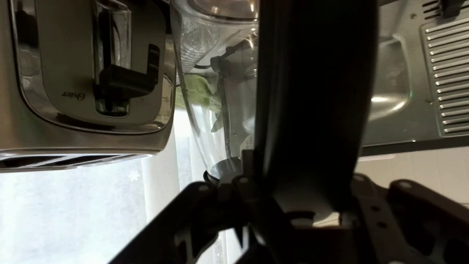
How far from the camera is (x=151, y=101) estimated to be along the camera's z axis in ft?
0.754

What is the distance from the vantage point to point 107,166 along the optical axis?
61.8 cm

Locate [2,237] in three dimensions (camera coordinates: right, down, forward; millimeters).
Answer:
(-417, 184, 479)

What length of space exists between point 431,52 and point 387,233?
29.7 centimetres

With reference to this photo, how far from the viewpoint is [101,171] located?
0.609 m

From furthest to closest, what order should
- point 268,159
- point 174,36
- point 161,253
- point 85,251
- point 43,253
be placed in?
point 85,251
point 43,253
point 174,36
point 268,159
point 161,253

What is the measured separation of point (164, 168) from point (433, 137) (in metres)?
0.584

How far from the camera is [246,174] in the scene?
131mm

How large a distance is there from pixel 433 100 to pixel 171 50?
28.2cm

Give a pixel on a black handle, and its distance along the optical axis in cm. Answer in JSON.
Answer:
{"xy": [315, 92], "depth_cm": 10.0}

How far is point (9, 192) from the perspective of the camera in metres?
0.497

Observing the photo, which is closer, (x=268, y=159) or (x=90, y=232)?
(x=268, y=159)

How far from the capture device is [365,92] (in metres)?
0.098

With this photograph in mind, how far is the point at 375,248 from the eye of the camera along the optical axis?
0.245ft

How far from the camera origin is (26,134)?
165 millimetres

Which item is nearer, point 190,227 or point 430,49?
point 190,227

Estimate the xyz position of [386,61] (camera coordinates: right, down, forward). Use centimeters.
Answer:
(17.5, -8.4, 31.4)

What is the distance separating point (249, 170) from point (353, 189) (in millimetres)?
49
